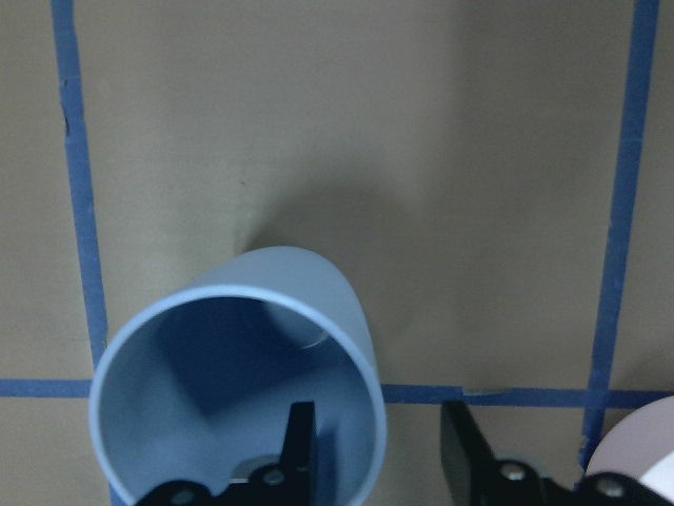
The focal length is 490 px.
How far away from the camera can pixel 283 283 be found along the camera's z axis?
0.530 ft

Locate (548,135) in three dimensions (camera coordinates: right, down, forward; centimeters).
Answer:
(9.1, -5.2, 22.1)

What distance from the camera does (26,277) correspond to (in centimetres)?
25.1

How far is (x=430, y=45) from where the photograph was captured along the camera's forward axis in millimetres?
214

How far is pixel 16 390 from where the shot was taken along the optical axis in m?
0.27

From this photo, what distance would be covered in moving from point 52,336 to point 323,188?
16.5 centimetres

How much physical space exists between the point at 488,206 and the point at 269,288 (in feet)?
0.41

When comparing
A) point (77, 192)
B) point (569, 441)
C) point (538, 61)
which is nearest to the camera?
point (538, 61)

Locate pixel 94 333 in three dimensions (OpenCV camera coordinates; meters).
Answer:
(-0.132, 0.043, 0.258)

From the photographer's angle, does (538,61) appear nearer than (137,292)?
Yes

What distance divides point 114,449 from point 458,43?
202 mm

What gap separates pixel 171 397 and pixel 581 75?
0.21 meters

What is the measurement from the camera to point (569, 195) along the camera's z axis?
228 millimetres

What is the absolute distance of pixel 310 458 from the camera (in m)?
0.12

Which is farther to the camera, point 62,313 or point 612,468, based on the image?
point 62,313

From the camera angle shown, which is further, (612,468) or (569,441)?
(569,441)

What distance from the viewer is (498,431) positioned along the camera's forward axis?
262mm

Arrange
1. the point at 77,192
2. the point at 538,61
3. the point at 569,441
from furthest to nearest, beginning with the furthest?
the point at 569,441 > the point at 77,192 > the point at 538,61

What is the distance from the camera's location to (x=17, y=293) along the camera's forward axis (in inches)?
9.96

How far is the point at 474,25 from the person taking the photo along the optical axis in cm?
21.1

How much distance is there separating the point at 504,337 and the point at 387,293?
2.51 inches

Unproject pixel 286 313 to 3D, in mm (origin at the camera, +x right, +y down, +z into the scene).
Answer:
(-29, 31, 247)

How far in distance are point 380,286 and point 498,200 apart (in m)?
0.07
